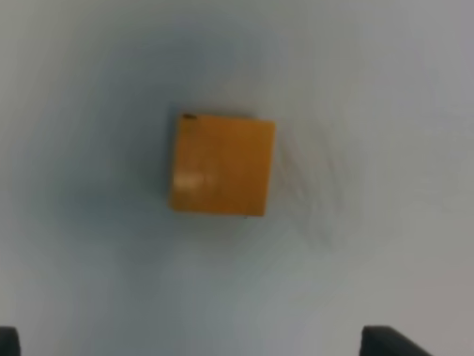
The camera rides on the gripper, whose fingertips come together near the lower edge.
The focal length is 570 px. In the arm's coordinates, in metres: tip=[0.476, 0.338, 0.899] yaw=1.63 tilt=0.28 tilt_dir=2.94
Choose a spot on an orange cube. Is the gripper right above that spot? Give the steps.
Orange cube: at (222, 157)
Where the gripper would land: (159, 218)
Offset right in the image ~ 0.026 m
Offset up in the image ~ 0.034 m
Image right, in the arm's axes = (cos(yaw), sin(yaw)) = (cos(1.63), sin(1.63)) = (-0.059, 0.998)
Image up, in the arm's axes = (-sin(yaw), cos(yaw)) = (-0.998, -0.059)
Move = offset right * image right + offset up * image up = 0.026 * (-0.059, 0.998) + 0.034 * (-0.998, -0.059) = (-0.035, 0.024) m
Goal = tip + move = (0.476, 0.338) + (-0.035, 0.024) = (0.441, 0.362) m
Distance to move = sqrt((-0.035)**2 + 0.024**2) = 0.042 m
Lined up (within 0.02 m)? 0.042 >= 0.02, so no
